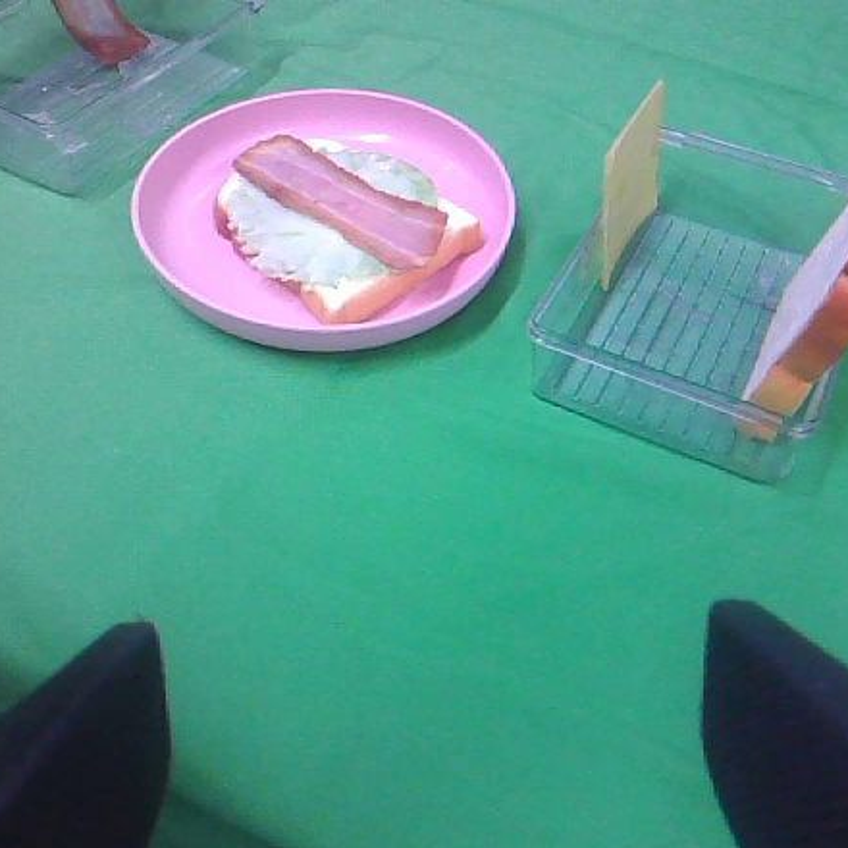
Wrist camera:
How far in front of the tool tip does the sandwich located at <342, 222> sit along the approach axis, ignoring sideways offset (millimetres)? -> About 406 millimeters
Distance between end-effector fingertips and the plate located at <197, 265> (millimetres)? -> About 428 millimeters
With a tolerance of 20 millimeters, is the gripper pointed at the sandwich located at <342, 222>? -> Nope
